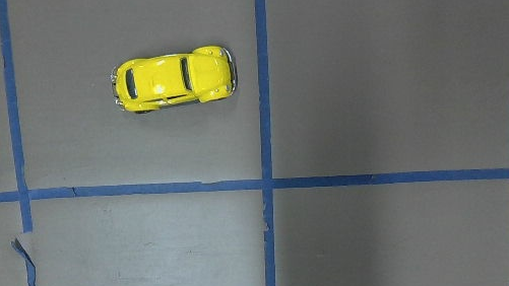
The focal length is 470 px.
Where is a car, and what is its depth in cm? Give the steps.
Pixel: (200, 75)
Edges: (113, 90), (235, 68)
Size in pixels = √((235 − 113)² + (90 − 68)²) = 124 px
Actual size ≈ 11.2 cm
Depth = focal length × actual size / size in pixels = 470 × 11.2 / 124 = 42.5 cm
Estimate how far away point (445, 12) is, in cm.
42.2
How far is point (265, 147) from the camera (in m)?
0.446
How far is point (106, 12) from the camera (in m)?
0.431
